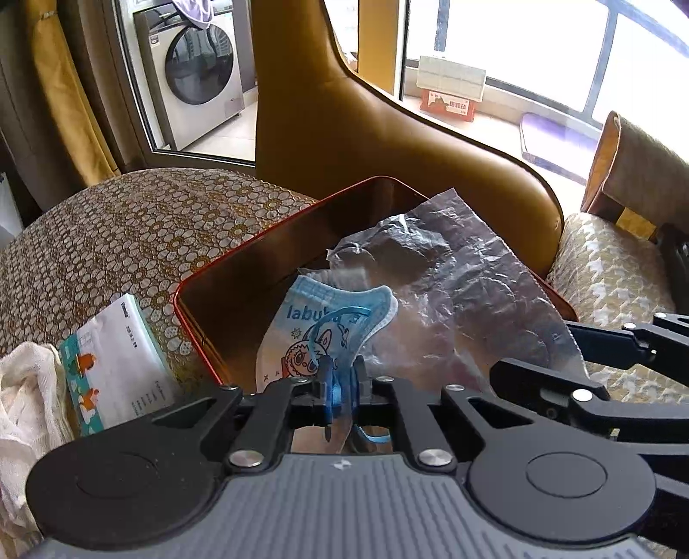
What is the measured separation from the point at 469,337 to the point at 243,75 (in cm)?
211.2

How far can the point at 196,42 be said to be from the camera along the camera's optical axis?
45.29 inches

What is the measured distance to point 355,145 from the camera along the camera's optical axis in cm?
51.3

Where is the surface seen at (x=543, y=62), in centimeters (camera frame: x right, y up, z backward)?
(131.7, 146.6, -139.9)

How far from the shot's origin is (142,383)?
0.18 metres

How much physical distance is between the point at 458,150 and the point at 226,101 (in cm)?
164.6

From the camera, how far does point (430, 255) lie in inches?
7.27

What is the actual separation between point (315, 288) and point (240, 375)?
0.08 meters

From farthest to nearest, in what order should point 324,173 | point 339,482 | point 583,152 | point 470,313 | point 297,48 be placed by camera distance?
point 583,152, point 324,173, point 297,48, point 470,313, point 339,482

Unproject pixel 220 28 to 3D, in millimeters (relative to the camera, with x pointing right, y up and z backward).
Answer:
(-655, 1404, -1232)

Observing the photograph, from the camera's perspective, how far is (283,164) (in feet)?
2.01

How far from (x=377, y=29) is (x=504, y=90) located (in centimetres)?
162.4

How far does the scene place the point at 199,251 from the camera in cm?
28.0

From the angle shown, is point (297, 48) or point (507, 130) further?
point (507, 130)

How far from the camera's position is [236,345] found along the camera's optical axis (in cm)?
21.9

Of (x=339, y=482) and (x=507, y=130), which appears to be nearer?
(x=339, y=482)

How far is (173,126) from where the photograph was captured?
131.2cm

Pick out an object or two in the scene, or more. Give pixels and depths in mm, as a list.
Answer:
- washing machine (197, 72): 1276 mm
- mustard chair (388, 141): 490 mm
